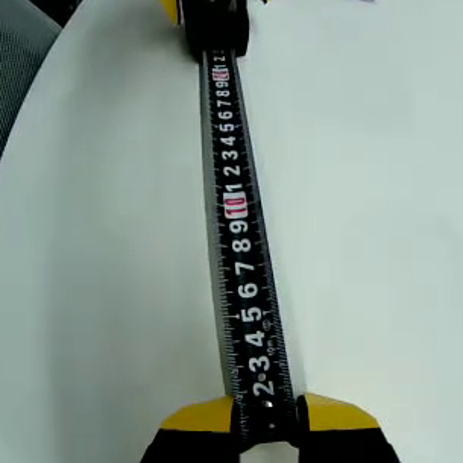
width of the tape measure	24 mm
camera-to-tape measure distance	129 mm
